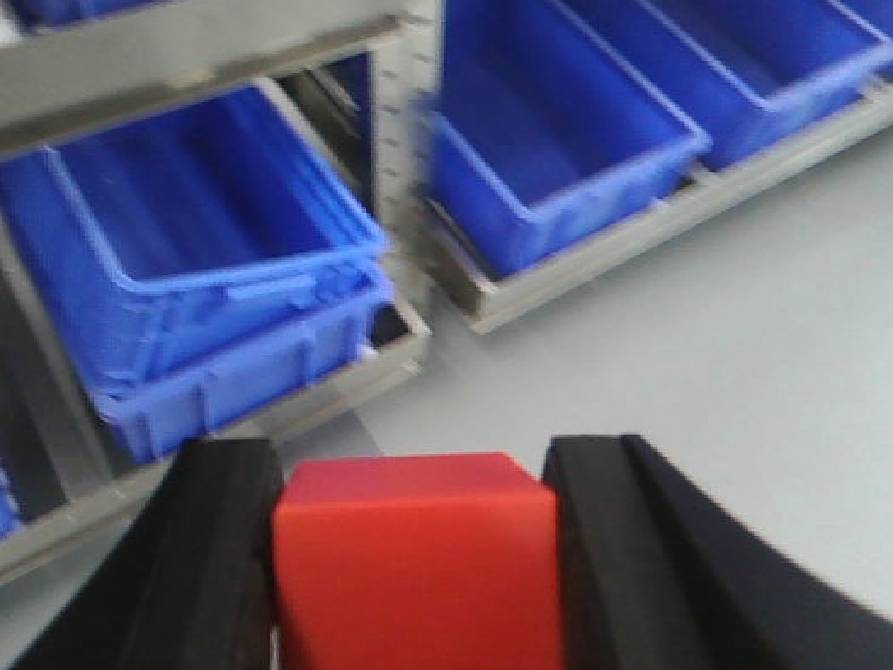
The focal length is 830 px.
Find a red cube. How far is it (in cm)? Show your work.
Location: (417, 565)
Edge pixels: (277, 587), (557, 576)
Apparent size = sqrt((557 - 277)^2 + (587 - 576)^2) = 280 px
Real size ≈ 3.4 cm
Distance = focal length * real size / apparent size = 830 * 3.4 / 280 = 10.1 cm
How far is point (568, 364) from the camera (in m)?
1.375
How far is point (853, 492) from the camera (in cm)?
119.0
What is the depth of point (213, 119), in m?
1.205
